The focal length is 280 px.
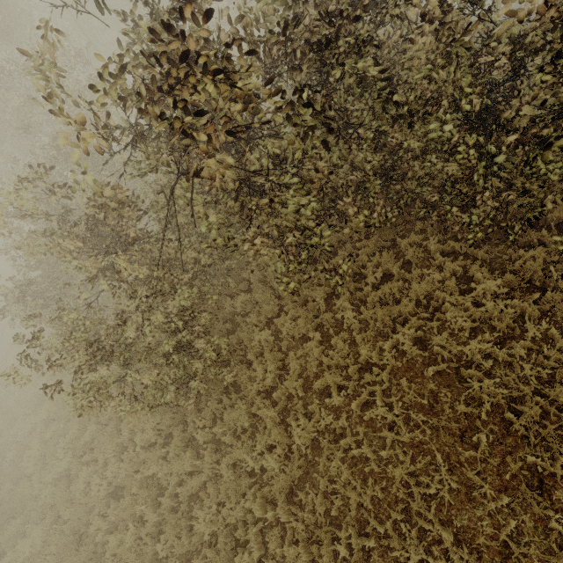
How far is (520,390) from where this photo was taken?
5004 millimetres

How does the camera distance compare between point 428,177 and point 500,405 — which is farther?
point 428,177

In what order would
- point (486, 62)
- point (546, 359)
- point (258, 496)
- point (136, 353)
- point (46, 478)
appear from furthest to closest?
point (46, 478), point (136, 353), point (258, 496), point (546, 359), point (486, 62)

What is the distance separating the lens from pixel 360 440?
5.84 meters

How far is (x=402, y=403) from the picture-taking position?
579cm

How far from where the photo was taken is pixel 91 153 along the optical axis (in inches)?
438

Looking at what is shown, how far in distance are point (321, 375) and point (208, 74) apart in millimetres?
6211

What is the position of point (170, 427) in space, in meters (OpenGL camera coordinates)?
(-3.32, -4.34, -8.39)

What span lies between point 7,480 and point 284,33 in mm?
15631

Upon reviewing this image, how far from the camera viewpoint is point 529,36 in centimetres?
324

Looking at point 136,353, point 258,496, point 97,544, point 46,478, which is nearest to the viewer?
point 258,496

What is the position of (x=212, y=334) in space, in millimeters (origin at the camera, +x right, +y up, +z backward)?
(-2123, -1637, -8656)

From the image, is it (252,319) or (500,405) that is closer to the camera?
(500,405)

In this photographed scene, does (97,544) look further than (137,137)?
Yes

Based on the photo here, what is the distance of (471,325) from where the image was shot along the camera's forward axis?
5.77 meters

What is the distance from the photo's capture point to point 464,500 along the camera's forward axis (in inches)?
184

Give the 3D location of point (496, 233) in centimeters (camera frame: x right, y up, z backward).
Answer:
(481, 107, -630)

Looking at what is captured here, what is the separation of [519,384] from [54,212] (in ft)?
49.2

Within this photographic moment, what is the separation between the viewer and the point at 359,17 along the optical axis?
3.05 meters

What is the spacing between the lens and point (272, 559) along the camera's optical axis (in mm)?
5586

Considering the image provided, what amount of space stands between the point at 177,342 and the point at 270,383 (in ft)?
8.30

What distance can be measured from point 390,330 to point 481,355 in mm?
1697

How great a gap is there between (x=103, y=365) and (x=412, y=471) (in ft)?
21.0
